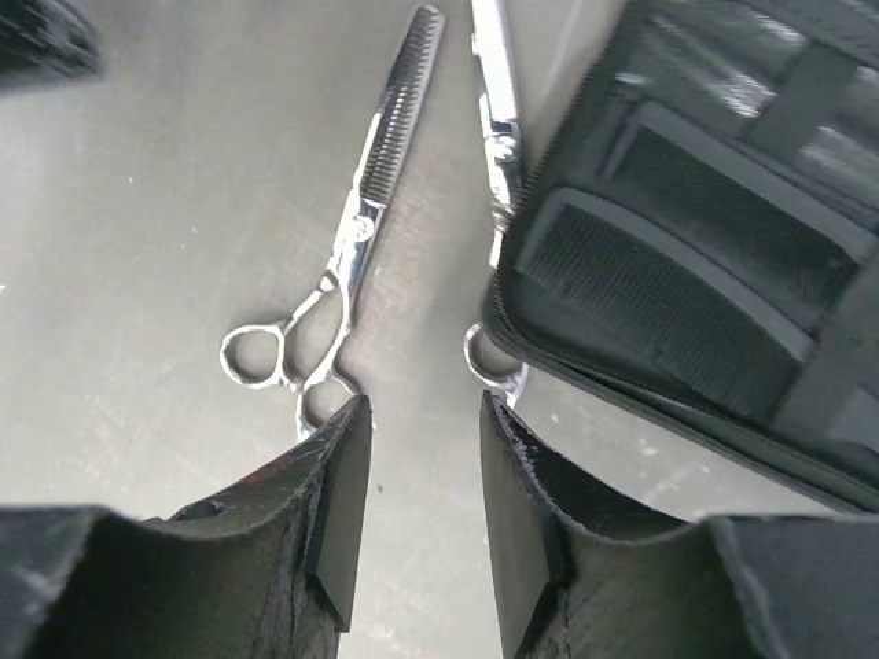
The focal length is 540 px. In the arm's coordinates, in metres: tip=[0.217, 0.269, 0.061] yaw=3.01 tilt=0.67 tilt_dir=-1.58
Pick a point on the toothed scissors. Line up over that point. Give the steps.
Toothed scissors: at (350, 240)
Where the gripper would land: (441, 361)
Gap right in the image ≈ -0.032 m
Gap up in the image ≈ 0.043 m
Image right, in the arm's axes = (cos(yaw), sin(yaw)) = (cos(3.01), sin(3.01)) = (-0.991, 0.131)
Image up, in the arm's axes = (-sin(yaw), cos(yaw)) = (-0.131, -0.991)
Move = gap right × image right + gap up × image up = -0.032 × (-0.991, 0.131) + 0.043 × (-0.131, -0.991) = (0.026, -0.047) m
Goal = tip + move = (0.217, 0.269) + (0.026, -0.047) = (0.243, 0.222) m
Length of the move = √(0.026² + (-0.047)²) = 0.054 m
Lined up before moving (within 0.02 m)? 0.054 ≥ 0.02, so no
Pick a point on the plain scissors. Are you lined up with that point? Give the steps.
Plain scissors: at (495, 116)
Where the gripper would land: (441, 361)
Gap right in the image ≈ 0.017 m
Gap up in the image ≈ 0.083 m
Image right, in the arm's axes = (cos(yaw), sin(yaw)) = (cos(3.01), sin(3.01)) = (-0.991, 0.131)
Image up, in the arm's axes = (-sin(yaw), cos(yaw)) = (-0.131, -0.991)
Move = gap right × image right + gap up × image up = 0.017 × (-0.991, 0.131) + 0.083 × (-0.131, -0.991) = (-0.028, -0.080) m
Goal = tip + move = (0.217, 0.269) + (-0.028, -0.080) = (0.189, 0.189) m
Length of the move = √((-0.028)² + (-0.080)²) = 0.085 m
Lined up (within 0.02 m)? 0.085 ≥ 0.02, so no
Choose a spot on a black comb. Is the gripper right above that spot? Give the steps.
Black comb: at (659, 294)
Where the gripper would land: (441, 361)
Gap right in the image ≈ 0.070 m
Gap up in the image ≈ 0.028 m
Image right, in the arm's axes = (cos(yaw), sin(yaw)) = (cos(3.01), sin(3.01)) = (-0.991, 0.131)
Image up, in the arm's axes = (-sin(yaw), cos(yaw)) = (-0.131, -0.991)
Move = gap right × image right + gap up × image up = 0.070 × (-0.991, 0.131) + 0.028 × (-0.131, -0.991) = (-0.073, -0.019) m
Goal = tip + move = (0.217, 0.269) + (-0.073, -0.019) = (0.144, 0.250) m
Length of the move = √((-0.073)² + (-0.019)²) = 0.075 m
Lined up (within 0.02 m)? 0.075 ≥ 0.02, so no
